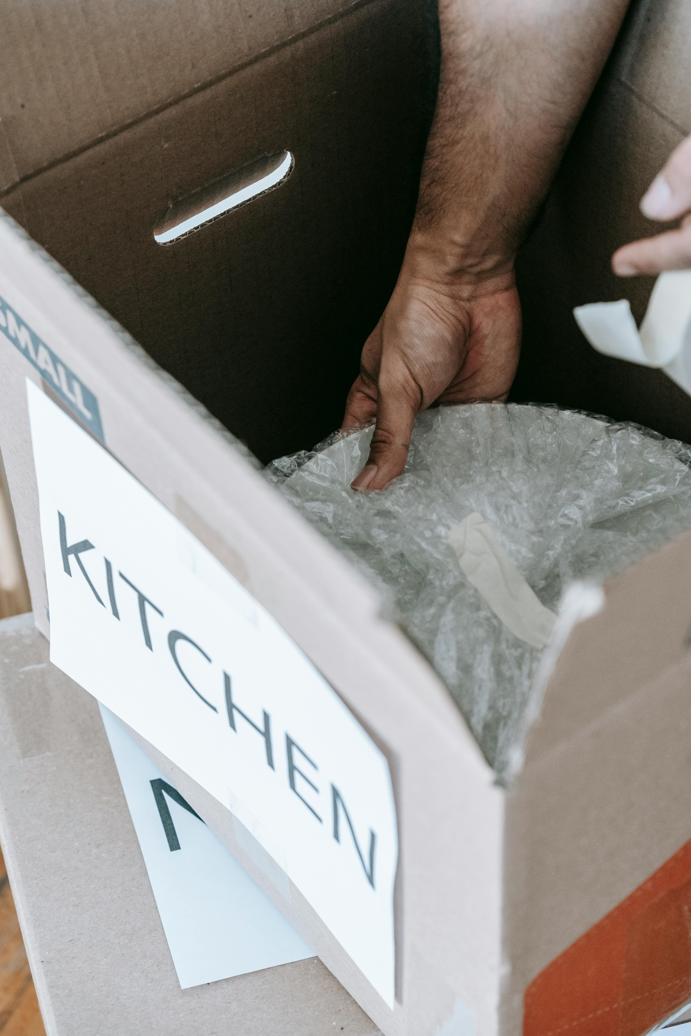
**Say how much deeper the point at (644, 81) sits than the white paper label near (213, 685). Reply in plain English.**
The extra depth of the point at (644, 81) over the white paper label near (213, 685) is 20.8 cm.

**Say how much deeper the point at (140, 194) sits than the point at (449, 652). Reply in plain English.**
The extra depth of the point at (140, 194) over the point at (449, 652) is 21.7 cm.

**Range to the point at (13, 663)? Reply in plain English.**
Along the camera's viewing axis, the point at (13, 663) is 96.9 cm out.

**how far away is the point at (449, 652) from the white paper label near (213, 685)
Reply in plain English.**
The distance of the white paper label near (213, 685) from the point at (449, 652) is about 11.4 cm.

